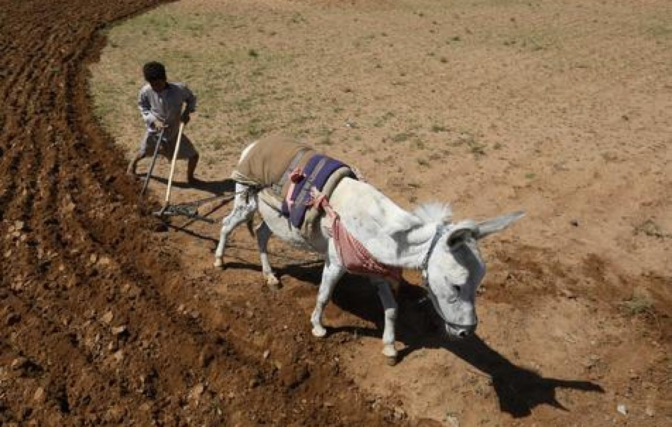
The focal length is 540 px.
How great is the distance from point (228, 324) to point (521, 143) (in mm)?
7296

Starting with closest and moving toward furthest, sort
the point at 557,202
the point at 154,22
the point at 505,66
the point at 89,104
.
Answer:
the point at 557,202 → the point at 89,104 → the point at 505,66 → the point at 154,22

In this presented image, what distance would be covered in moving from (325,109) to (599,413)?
8586mm

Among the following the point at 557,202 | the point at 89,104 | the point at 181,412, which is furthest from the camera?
the point at 89,104

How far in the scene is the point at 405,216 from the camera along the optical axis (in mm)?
4453

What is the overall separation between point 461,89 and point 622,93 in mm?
4024

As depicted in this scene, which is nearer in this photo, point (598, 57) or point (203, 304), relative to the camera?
point (203, 304)

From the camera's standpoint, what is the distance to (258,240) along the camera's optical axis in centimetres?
659

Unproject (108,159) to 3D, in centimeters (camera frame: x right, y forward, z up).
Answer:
(-391, 926, 92)

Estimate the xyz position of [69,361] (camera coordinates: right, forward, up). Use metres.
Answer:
(-2.63, 5.31, -1.46)

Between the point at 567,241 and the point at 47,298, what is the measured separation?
6800 millimetres

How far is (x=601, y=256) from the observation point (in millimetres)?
7434

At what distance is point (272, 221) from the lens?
19.0ft

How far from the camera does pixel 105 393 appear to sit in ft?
16.4

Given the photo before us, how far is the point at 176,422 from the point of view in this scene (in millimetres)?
4836

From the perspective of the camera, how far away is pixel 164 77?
7.51 m

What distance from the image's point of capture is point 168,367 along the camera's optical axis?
534 cm

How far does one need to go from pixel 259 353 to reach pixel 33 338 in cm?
233

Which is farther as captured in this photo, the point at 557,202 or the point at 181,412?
the point at 557,202

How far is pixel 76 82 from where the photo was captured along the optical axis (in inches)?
512

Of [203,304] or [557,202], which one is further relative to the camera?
[557,202]

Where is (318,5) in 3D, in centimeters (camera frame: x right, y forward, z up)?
(-72, 2266, 876)

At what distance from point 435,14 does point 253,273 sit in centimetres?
1773
